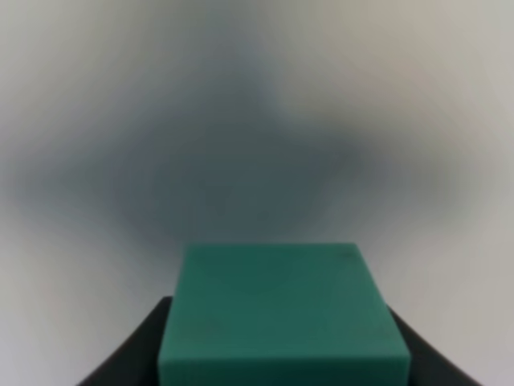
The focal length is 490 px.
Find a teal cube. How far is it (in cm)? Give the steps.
Pixel: (281, 309)
Edge pixels: (169, 314), (390, 314)
Size in pixels = 390 − 169 = 221 px
Real size ≈ 4.4 cm
Distance = focal length × real size / size in pixels = 490 × 4.4 / 221 = 9.8 cm
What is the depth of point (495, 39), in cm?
12.9
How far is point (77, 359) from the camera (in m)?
0.15
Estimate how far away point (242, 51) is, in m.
0.12
